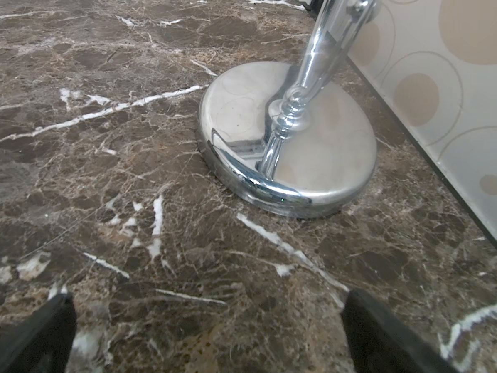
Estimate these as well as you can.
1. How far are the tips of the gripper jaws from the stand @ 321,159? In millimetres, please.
~141 mm
